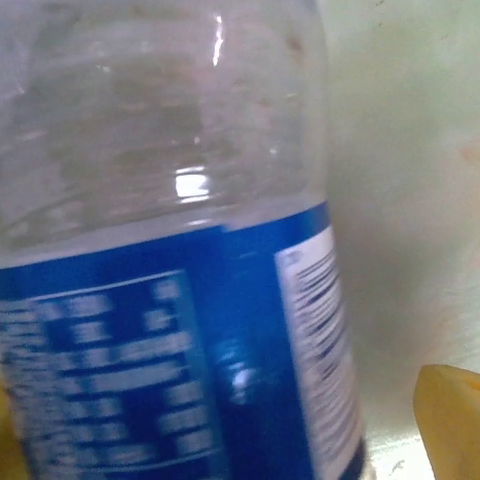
Query: If a grayscale depth render shows close things white and distant things black, which would be whiter, the bottle at (172,119) or the blue Pepsi label at (187,356)?
Result: the blue Pepsi label
Query: Tearing strips off a print of this image starting at its top, which of the blue Pepsi label at (187,356) or the bottle at (172,119) is torn away first?
Result: the bottle
